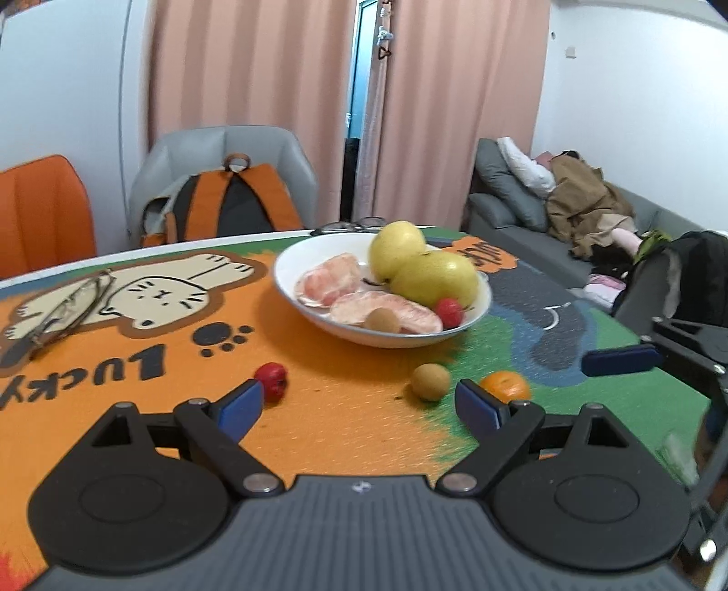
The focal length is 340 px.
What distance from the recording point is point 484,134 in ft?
6.281

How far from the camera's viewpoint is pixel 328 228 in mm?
471

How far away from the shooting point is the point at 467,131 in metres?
1.780

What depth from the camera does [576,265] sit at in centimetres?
148.0

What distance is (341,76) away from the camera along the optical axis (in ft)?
4.221

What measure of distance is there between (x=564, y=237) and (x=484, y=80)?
107.3cm

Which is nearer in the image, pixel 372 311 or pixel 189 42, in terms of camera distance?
pixel 372 311

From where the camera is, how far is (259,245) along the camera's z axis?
44.0 cm

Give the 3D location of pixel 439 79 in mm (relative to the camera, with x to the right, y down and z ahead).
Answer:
(431, -1207, 1496)

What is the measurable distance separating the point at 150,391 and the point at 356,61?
167.3 centimetres

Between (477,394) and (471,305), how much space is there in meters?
0.185

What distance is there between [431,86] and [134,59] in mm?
1431

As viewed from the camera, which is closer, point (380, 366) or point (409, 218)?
point (380, 366)

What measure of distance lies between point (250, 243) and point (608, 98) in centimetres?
262.1

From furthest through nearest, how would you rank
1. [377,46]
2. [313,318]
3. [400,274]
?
[377,46] → [400,274] → [313,318]

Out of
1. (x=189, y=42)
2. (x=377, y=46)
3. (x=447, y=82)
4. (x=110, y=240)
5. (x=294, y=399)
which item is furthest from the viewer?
(x=447, y=82)

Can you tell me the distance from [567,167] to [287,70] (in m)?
1.760

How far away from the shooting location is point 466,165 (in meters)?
1.910

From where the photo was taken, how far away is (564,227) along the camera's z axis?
1729mm

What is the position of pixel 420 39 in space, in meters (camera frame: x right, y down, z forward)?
(0.307, -1.346, 1.313)

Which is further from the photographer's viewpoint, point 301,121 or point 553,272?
point 553,272

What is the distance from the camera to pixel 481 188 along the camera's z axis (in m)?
2.040

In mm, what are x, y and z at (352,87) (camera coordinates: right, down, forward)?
(-36, -1051, 1400)
